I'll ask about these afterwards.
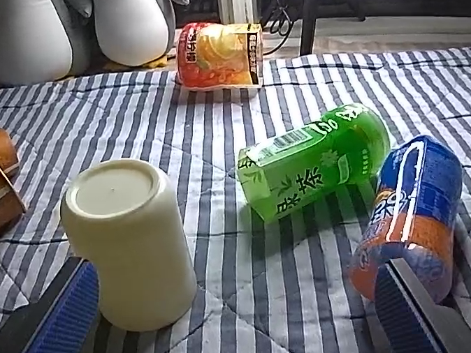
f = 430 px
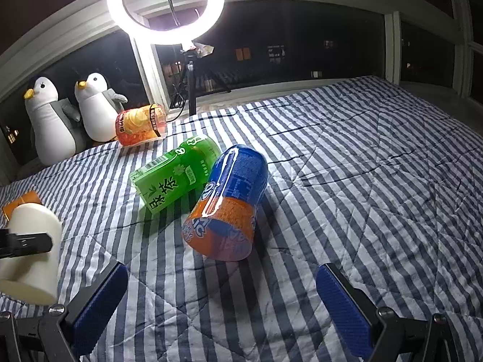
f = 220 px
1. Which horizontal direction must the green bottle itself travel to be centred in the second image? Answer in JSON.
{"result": "right"}
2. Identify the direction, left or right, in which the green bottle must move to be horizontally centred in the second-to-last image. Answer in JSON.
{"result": "left"}
